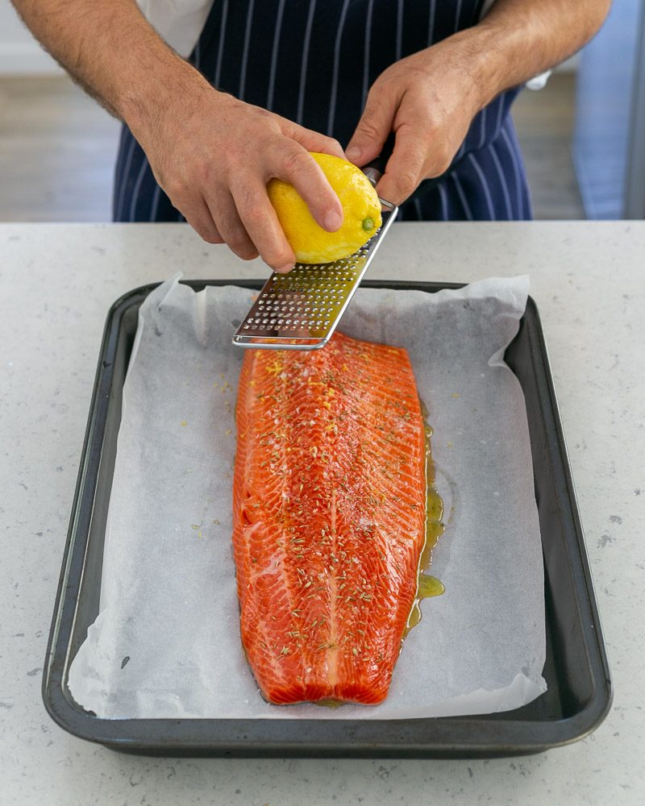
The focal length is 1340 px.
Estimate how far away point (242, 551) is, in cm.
78.8
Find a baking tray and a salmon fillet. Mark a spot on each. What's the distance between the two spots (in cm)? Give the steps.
Baking tray: pixel (321, 735), depth ≈ 67.0 cm
Salmon fillet: pixel (326, 517), depth ≈ 78.5 cm
Offset across the image ≈ 9.9 cm
Depth offset = 78.5 − 67.0 = 11.5 cm
Distance = √(offset across the image² + depth offset²) = √(9.9² + 11.5²) = 15.2 cm
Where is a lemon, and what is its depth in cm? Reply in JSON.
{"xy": [352, 212], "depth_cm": 75.6}
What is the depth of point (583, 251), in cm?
97.6
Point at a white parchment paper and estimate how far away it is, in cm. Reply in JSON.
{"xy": [191, 516], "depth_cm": 81.7}
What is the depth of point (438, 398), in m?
0.887
